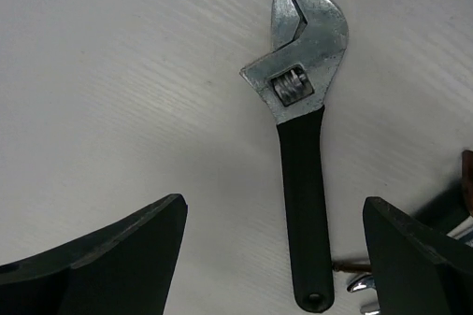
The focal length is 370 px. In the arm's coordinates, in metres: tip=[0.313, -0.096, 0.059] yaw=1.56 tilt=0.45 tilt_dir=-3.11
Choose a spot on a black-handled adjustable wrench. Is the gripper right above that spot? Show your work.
Black-handled adjustable wrench: pixel (305, 166)
Going straight down, the gripper lands at: (278, 161)
Offset right in the image ~ 0.014 m
Offset up in the image ~ 0.001 m
Image right, in the arm's axes = (cos(yaw), sin(yaw)) = (cos(1.56), sin(1.56)) = (0.011, 1.000)
Image up, in the arm's axes = (-sin(yaw), cos(yaw)) = (-1.000, 0.011)
Move = offset right * image right + offset up * image up = 0.014 * (0.011, 1.000) + 0.001 * (-1.000, 0.011) = (-0.001, 0.014) m
Goal = tip + move = (0.313, -0.096) + (-0.001, 0.014) = (0.312, -0.082) m
Length of the move = sqrt((-0.001)**2 + 0.014**2) = 0.014 m
Lined up (within 0.02 m)? 0.014 < 0.02, so yes
